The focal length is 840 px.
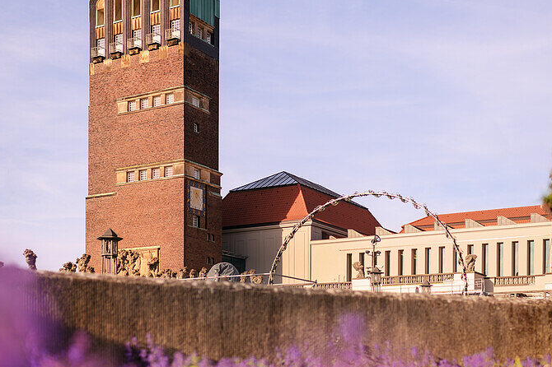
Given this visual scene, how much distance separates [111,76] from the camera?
239ft

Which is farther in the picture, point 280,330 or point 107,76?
point 107,76

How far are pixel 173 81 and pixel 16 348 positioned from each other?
190ft

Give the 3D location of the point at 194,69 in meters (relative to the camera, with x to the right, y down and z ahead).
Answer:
(-6.74, -9.48, 69.69)

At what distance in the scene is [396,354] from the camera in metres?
15.5

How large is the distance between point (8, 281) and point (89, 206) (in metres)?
59.3

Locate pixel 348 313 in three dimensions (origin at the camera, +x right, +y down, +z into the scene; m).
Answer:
(1.34, 2.39, 15.42)

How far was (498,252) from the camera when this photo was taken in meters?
65.9

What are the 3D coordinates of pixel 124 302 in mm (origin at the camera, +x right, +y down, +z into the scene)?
(-2464, 1941, 13758)

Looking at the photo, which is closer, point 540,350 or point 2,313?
point 2,313

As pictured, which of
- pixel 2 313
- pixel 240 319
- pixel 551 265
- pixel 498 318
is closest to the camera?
pixel 2 313

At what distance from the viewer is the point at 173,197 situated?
2600 inches

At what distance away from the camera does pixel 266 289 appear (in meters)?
14.9

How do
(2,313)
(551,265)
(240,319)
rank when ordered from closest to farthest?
(2,313) < (240,319) < (551,265)

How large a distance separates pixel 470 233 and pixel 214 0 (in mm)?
29664

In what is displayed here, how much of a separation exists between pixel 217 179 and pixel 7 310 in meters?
58.9

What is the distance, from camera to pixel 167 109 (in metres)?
68.9

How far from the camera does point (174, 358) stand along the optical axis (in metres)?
13.6

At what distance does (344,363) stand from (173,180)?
54.2 meters

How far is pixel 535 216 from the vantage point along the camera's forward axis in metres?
68.7

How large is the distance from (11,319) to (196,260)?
53.4 metres

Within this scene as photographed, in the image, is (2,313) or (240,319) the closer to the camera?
(2,313)

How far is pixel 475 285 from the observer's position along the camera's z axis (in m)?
55.0
